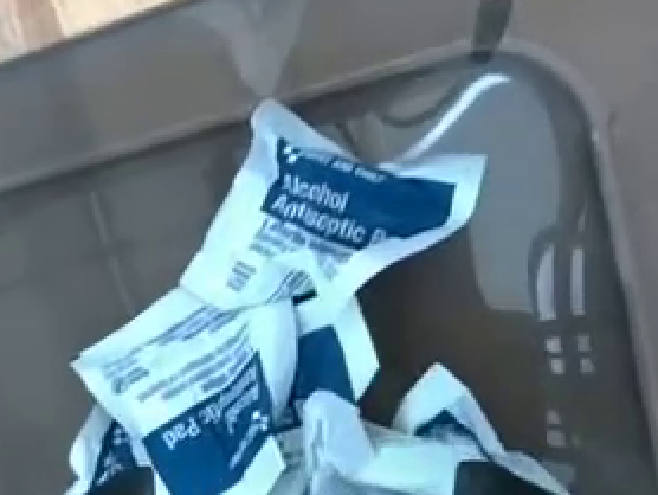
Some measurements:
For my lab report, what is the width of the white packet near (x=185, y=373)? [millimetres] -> 37 millimeters
